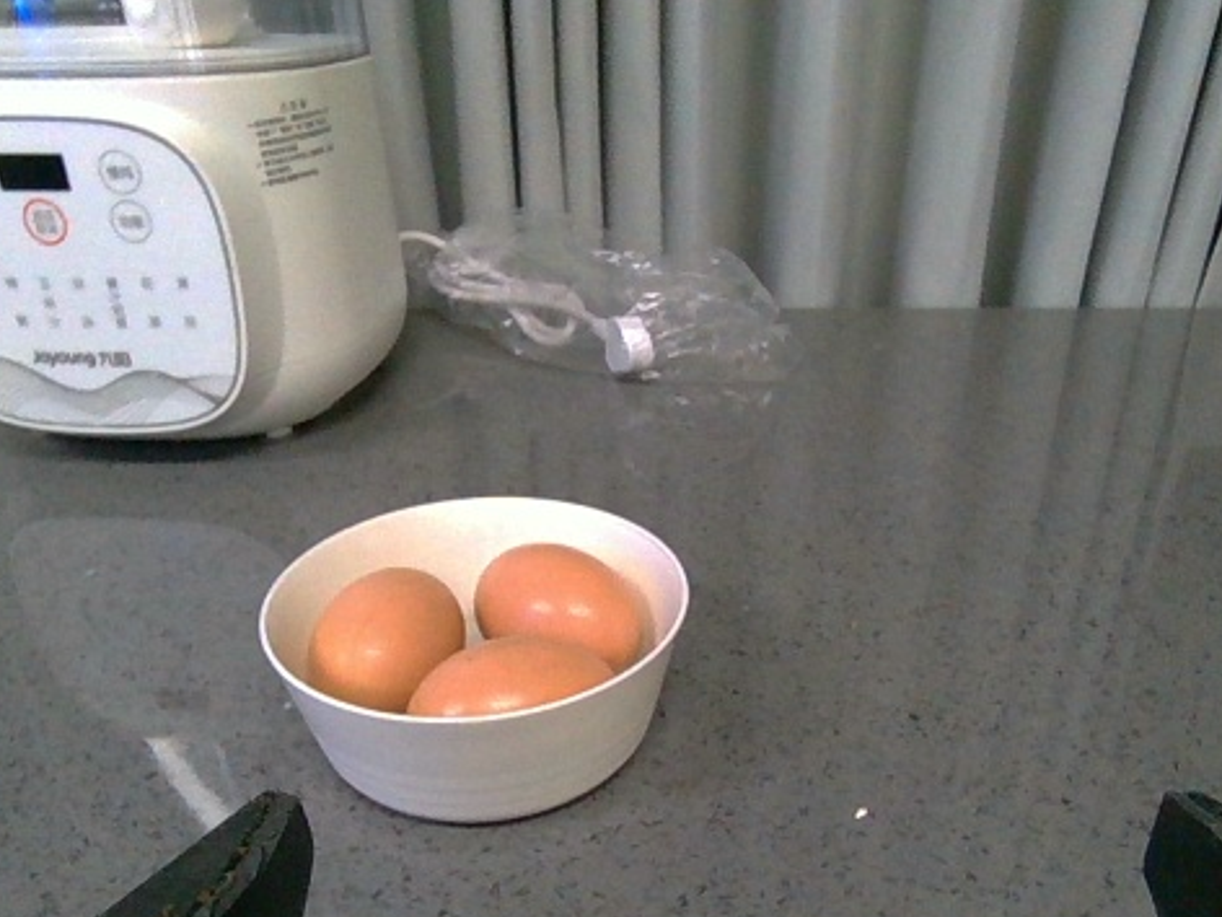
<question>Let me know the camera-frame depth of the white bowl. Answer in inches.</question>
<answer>9.7 inches.</answer>
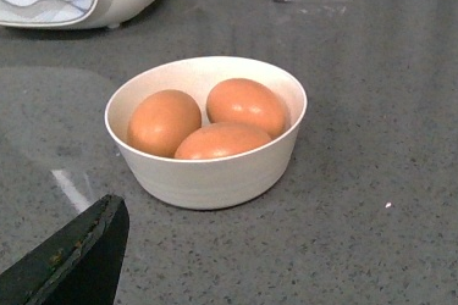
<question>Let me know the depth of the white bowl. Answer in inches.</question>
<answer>9.8 inches.</answer>
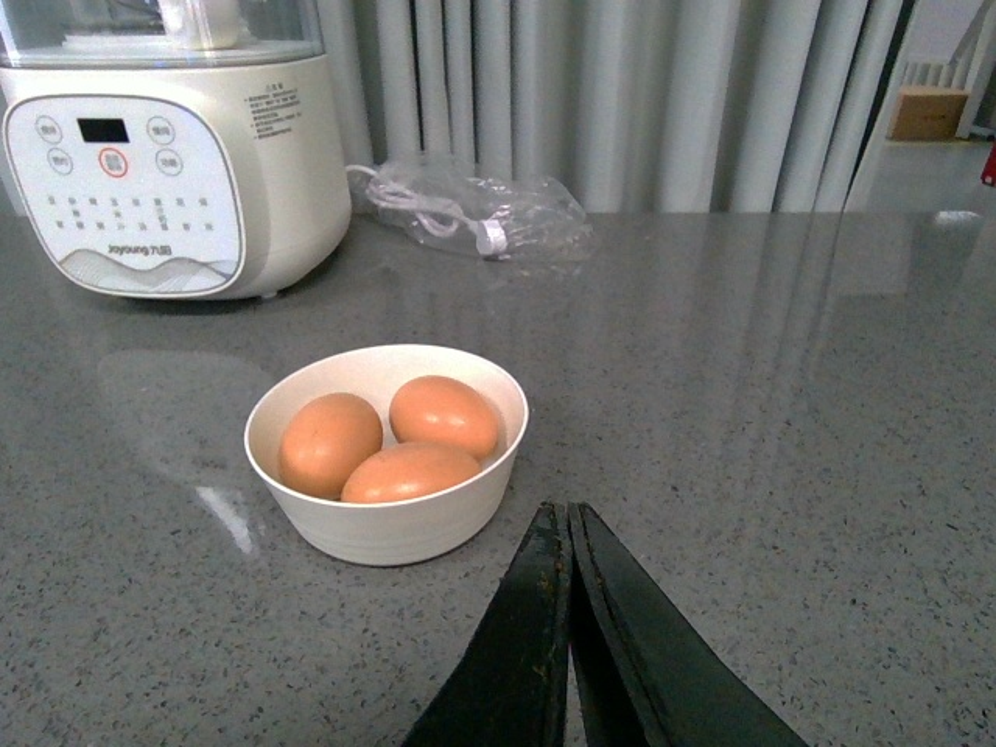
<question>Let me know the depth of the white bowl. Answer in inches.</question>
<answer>8.9 inches.</answer>
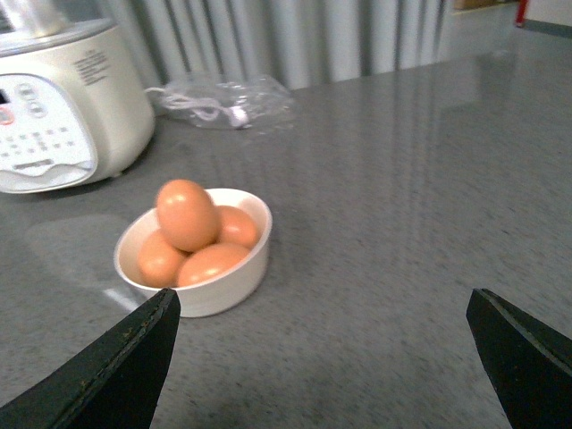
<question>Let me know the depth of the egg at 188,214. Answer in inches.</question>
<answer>9.5 inches.</answer>
